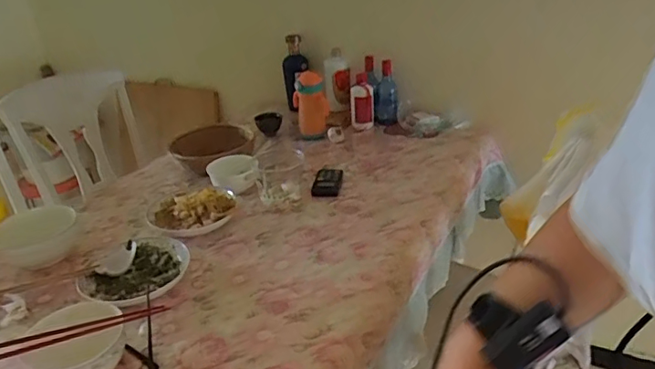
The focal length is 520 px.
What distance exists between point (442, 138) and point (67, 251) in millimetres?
1005

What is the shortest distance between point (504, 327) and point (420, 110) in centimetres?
125.7

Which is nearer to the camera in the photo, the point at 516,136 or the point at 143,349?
the point at 143,349

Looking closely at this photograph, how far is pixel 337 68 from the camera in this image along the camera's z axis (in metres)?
1.715

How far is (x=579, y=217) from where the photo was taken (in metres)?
0.442

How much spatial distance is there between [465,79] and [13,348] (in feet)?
4.665

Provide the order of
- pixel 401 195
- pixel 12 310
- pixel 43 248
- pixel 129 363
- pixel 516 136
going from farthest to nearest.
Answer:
pixel 516 136, pixel 401 195, pixel 43 248, pixel 12 310, pixel 129 363

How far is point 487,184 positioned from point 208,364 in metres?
1.054

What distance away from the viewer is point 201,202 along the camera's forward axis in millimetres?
1117

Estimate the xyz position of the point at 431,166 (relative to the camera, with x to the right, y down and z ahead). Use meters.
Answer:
(0.268, -0.046, 1.347)

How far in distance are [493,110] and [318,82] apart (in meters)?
0.538

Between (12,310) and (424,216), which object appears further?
(424,216)

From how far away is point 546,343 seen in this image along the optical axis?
0.410 m

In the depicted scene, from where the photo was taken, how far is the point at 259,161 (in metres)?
1.227

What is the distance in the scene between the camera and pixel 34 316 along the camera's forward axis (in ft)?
2.837

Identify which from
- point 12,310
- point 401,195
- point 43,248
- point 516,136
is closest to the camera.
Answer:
point 12,310

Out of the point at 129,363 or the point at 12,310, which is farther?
the point at 12,310

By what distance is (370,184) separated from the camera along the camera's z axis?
1249mm

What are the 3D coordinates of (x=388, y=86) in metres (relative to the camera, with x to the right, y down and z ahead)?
(0.190, -0.307, 1.627)

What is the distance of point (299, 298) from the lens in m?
0.879

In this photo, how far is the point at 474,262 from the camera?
68.54 inches

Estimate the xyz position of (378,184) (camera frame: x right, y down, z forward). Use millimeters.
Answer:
(122, 1, 1253)

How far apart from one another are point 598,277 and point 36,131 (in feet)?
6.152
